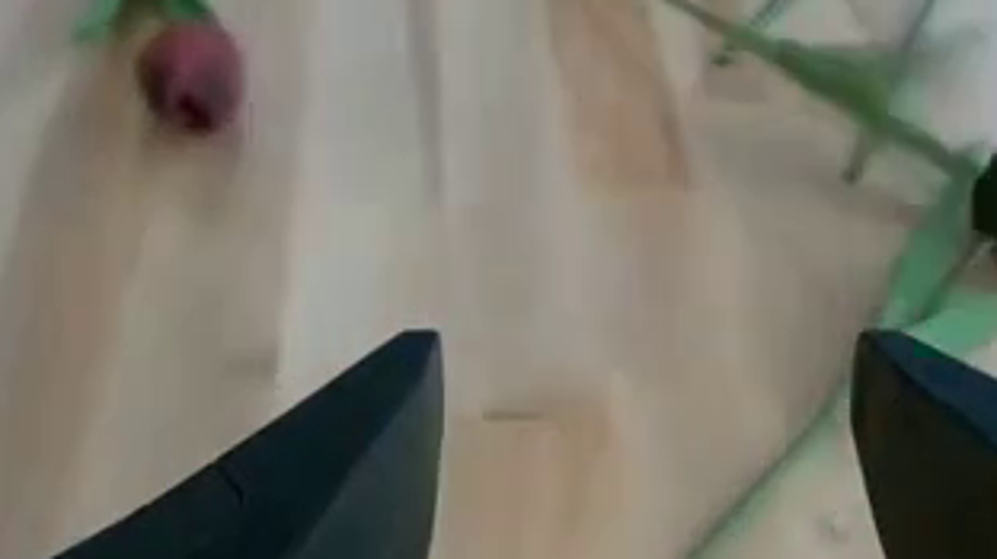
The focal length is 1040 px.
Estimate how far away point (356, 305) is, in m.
0.30
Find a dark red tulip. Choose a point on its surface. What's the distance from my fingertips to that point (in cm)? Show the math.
Where the fingertips would meet: at (676, 388), depth ≈ 10.9 cm
Dark red tulip: at (186, 68), depth ≈ 31.5 cm
Ahead = object depth - fingertip depth = 31.5 - 10.9 = 20.6 cm
Right of the fingertips ≈ -12.9 cm
Down from the fingertips ≈ -6.2 cm
Total distance = √(ahead² + right² + down²) = √(20.6² + (-12.9)² + (-6.2)²) = 25.1 cm
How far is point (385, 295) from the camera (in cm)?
30.4
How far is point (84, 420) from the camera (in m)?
0.26
